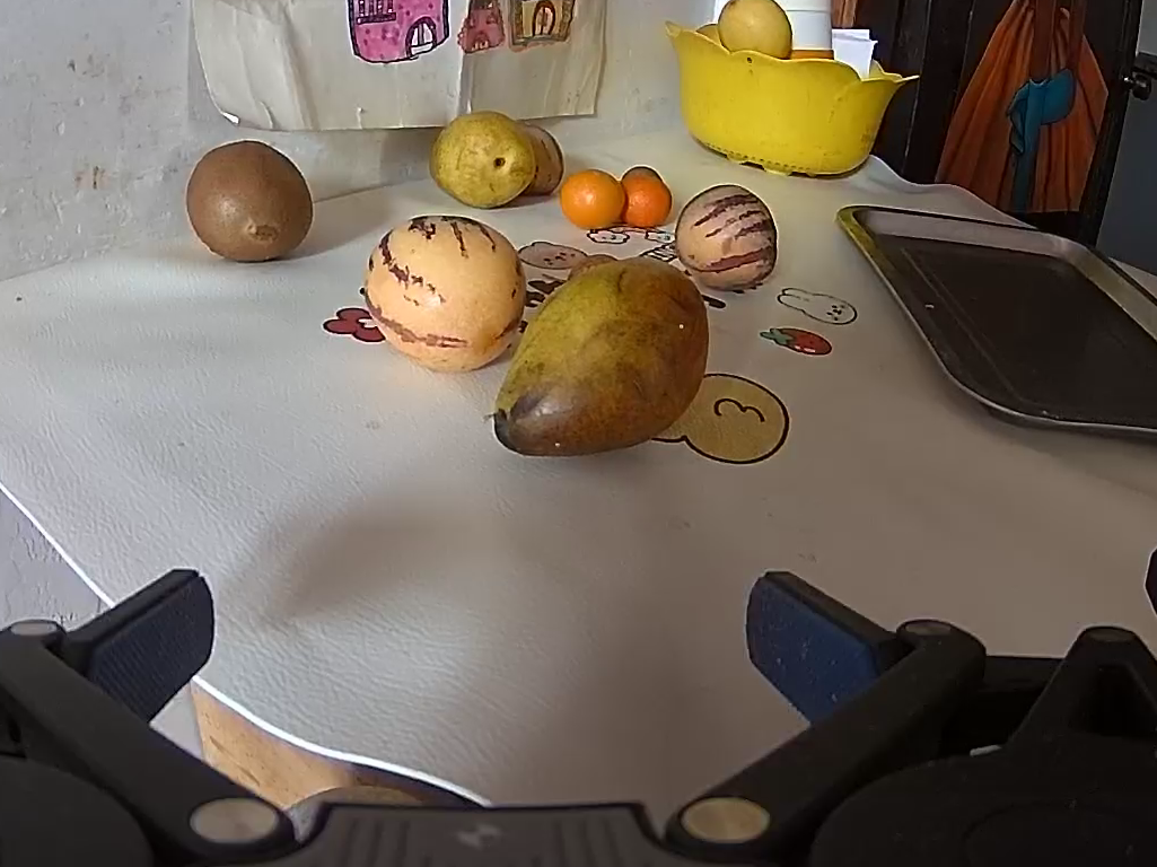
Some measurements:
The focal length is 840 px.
- Which direction, right or left, would a camera pan that heads away from the kiwi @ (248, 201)?
= right
- Splitting the photo down the middle, which half would be wrong to throw away if the kiwi is needed, left or right?
= left
